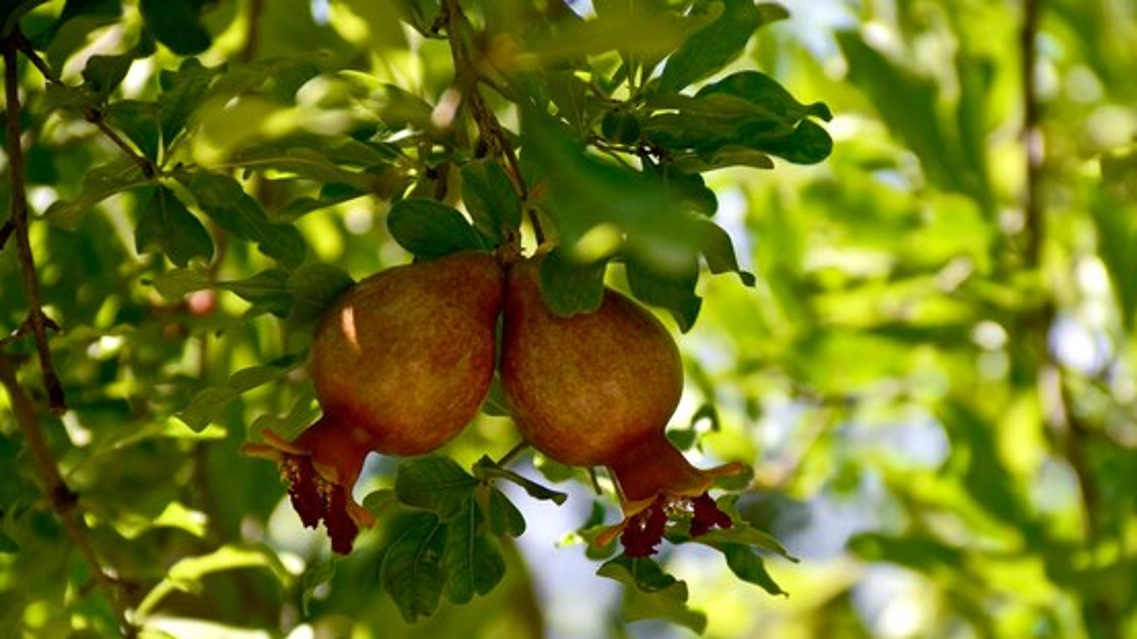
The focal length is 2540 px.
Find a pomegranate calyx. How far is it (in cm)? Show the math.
Location: (322, 477)
Opposite edges: (299, 435), (353, 549)
Span in pixels = √((353 − 299)² + (549 − 435)²) = 126 px
Actual span ≈ 3.6 cm
Depth = focal length × actual span / span in pixels = 2540 × 3.6 / 126 = 72.6 cm
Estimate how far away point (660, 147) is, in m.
0.74
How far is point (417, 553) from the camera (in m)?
0.79
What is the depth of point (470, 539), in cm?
78.0
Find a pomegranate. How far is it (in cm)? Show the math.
Location: (390, 380)
Opposite edges: (297, 512), (480, 252)
Span in pixels = √((480 − 297)² + (512 − 252)²) = 318 px
Actual span ≈ 9.0 cm
Depth = focal length × actual span / span in pixels = 2540 × 9.0 / 318 = 71.9 cm
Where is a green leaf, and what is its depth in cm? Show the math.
Location: (606, 196)
Opposite edges: (524, 141), (695, 256)
Span in pixels = √((695 − 524)² + (256 − 141)²) = 206 px
Actual span ≈ 5.1 cm
Depth = focal length × actual span / span in pixels = 2540 × 5.1 / 206 = 62.9 cm
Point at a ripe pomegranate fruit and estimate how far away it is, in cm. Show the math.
Location: (604, 405)
Opposite edges: (511, 268), (697, 534)
Span in pixels = √((697 − 511)² + (534 − 268)²) = 325 px
Actual span ≈ 9.3 cm
Depth = focal length × actual span / span in pixels = 2540 × 9.3 / 325 = 72.7 cm
